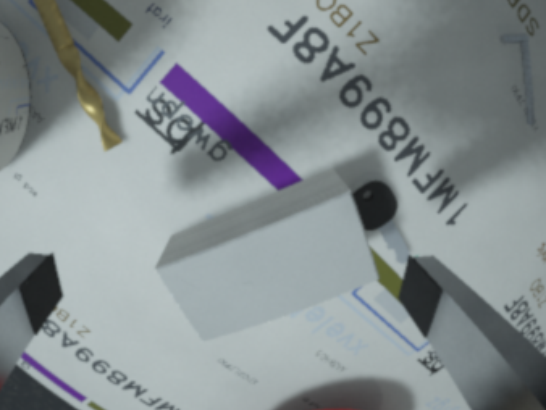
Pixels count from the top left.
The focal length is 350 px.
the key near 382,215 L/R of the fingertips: right
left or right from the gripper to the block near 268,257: right
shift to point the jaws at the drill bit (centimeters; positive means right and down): [-5.9, -6.2]
